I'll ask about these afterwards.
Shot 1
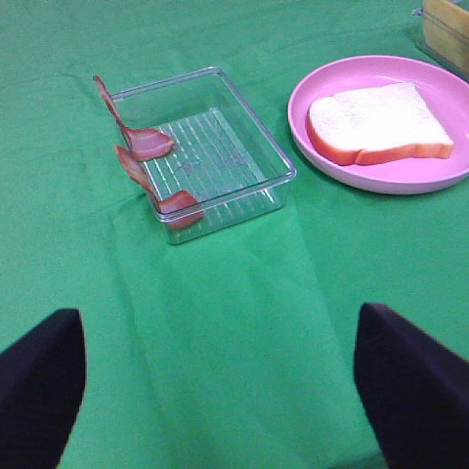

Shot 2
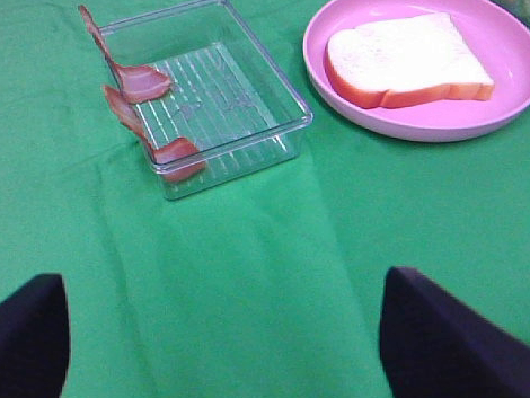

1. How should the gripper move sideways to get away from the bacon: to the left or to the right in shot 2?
Right
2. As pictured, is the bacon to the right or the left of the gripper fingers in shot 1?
Left
